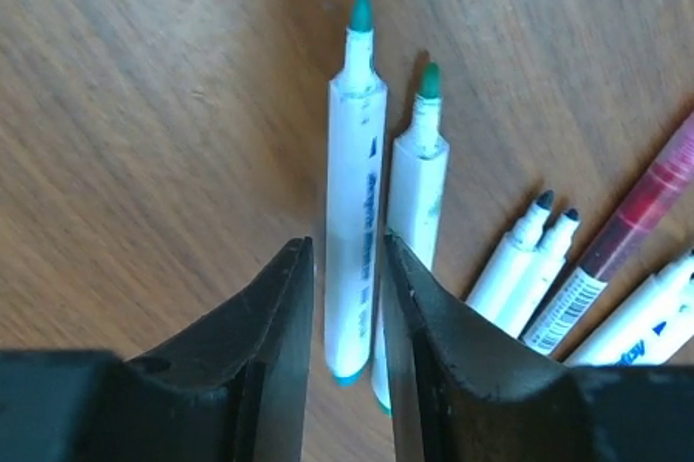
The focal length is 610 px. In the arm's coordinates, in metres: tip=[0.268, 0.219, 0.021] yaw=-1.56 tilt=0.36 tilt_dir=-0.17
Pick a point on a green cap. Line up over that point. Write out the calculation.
Green cap: pixel (360, 23)
Where the gripper would land: (344, 245)
Offset right in the picture ≈ 0.004 m
Offset up in the picture ≈ 0.055 m
Picture right, in the arm's axes = (cos(yaw), sin(yaw)) = (cos(-1.56), sin(-1.56)) = (0.011, -1.000)
Picture up, in the arm's axes = (-sin(yaw), cos(yaw)) = (1.000, 0.011)
Move = offset right · picture right + offset up · picture up = 0.004 · (0.011, -1.000) + 0.055 · (1.000, 0.011) = (0.055, -0.003) m
Goal = tip + move = (0.268, 0.219) + (0.055, -0.003) = (0.323, 0.216) m
Distance to move = √(0.055² + (-0.003)²) = 0.055 m
Lined up to begin with (within 0.02 m)? 0.055 ≥ 0.02, so no
